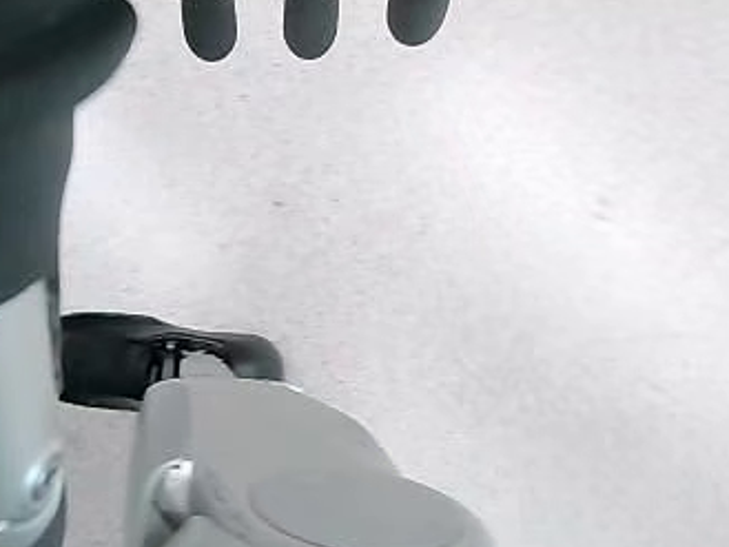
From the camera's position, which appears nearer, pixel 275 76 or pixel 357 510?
pixel 357 510

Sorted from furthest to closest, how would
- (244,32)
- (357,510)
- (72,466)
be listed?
(244,32), (72,466), (357,510)

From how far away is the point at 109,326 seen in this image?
0.490m

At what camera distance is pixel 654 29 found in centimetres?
60.5

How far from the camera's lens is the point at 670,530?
57.3 cm

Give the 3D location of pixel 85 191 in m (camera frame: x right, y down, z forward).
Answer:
(-0.219, -0.064, 0.521)

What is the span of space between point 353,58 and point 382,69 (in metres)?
0.025

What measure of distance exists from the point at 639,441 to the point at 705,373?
7.1 cm

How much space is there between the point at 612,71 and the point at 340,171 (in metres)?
0.229

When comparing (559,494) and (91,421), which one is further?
(559,494)

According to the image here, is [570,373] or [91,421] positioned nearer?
[91,421]

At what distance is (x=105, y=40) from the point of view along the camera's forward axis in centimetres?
6.0

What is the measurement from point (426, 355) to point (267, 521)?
0.365 m

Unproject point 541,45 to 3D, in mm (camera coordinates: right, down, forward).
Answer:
(138, -184, 591)

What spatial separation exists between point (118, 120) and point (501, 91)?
0.307 meters

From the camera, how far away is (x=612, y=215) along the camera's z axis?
1.924 feet

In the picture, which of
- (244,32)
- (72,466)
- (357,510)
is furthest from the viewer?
(244,32)

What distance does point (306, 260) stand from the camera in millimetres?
546

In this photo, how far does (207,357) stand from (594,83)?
374 mm

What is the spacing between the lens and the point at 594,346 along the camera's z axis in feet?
1.890

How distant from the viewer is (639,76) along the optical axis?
60.0 centimetres

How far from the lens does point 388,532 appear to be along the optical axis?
0.658 ft

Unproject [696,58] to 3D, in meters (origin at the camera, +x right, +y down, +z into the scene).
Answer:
(0.255, -0.172, 0.608)
